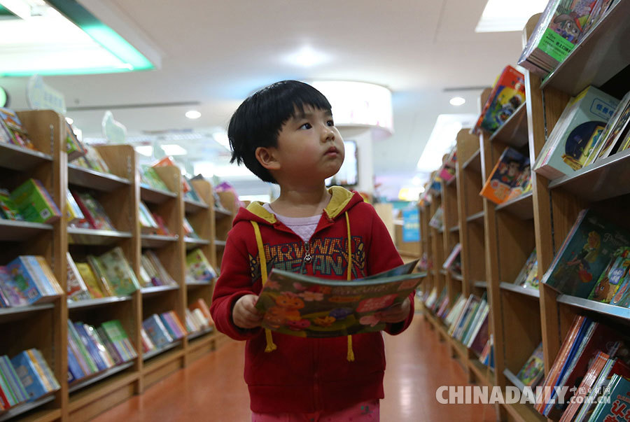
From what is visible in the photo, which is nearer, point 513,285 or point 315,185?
point 315,185

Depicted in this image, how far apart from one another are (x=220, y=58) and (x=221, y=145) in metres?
5.03

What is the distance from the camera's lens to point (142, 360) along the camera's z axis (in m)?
3.91

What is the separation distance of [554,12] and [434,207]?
5.01m

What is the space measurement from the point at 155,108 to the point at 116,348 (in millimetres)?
5021

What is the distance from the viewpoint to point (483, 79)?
286 inches

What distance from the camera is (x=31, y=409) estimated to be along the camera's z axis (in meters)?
2.78

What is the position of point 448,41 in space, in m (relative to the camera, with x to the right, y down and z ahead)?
(1.40, -1.78, 5.79)

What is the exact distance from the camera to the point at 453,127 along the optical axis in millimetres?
10422

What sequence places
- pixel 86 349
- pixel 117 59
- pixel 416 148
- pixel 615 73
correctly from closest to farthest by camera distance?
1. pixel 615 73
2. pixel 86 349
3. pixel 117 59
4. pixel 416 148

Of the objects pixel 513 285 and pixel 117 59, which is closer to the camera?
pixel 513 285

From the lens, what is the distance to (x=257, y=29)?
17.3ft

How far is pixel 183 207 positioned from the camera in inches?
200

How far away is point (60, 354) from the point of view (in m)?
2.83

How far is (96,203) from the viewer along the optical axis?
12.7ft

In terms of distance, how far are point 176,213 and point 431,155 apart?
9443 millimetres

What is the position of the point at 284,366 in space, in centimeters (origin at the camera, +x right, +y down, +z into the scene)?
(-7, 34, 122)

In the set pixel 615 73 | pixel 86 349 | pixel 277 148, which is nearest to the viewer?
pixel 277 148

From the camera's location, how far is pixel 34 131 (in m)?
2.89

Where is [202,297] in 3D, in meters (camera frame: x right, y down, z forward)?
(-1.16, 0.90, 5.71)

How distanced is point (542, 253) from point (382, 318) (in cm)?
101

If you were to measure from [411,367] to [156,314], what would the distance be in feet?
6.95

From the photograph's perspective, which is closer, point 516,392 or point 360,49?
point 516,392
